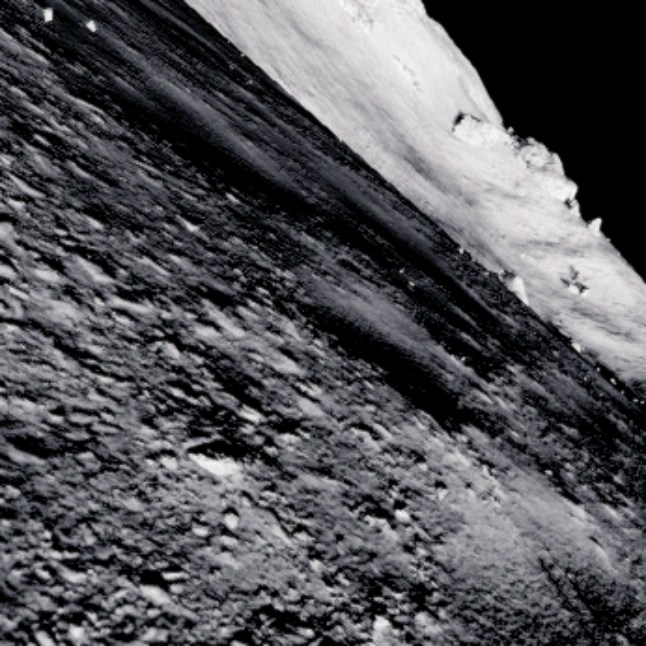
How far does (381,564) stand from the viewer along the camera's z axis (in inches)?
43.6

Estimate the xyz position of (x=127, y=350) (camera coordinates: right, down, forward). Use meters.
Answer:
(-0.36, 0.06, 1.10)

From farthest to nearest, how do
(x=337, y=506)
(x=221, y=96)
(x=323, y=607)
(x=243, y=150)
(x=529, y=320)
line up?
(x=529, y=320)
(x=221, y=96)
(x=243, y=150)
(x=337, y=506)
(x=323, y=607)

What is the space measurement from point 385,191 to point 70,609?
5.05m

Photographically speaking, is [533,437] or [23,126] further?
[533,437]

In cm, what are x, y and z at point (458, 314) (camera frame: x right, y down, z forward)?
(72, -2, 329)

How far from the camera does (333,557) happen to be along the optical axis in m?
1.03

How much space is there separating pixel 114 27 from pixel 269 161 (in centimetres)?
109

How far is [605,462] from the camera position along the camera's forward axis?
290 centimetres

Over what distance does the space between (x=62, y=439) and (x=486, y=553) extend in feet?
3.39

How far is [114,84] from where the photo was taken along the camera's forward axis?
2.36 meters

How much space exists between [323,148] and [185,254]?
366 cm

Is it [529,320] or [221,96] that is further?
[529,320]

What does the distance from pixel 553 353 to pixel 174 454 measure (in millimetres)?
4065

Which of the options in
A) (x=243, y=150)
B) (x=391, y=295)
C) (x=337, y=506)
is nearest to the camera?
(x=337, y=506)

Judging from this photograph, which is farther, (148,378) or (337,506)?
(337,506)

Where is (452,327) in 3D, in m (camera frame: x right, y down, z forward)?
(0.62, 0.04, 2.96)

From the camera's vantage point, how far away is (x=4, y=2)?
2.29m

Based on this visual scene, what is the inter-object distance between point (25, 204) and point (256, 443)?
0.67 metres

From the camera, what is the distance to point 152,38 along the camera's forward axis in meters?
3.82

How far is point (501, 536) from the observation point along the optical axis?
151 cm

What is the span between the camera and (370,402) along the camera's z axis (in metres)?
1.59

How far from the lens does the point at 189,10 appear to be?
6.91 metres
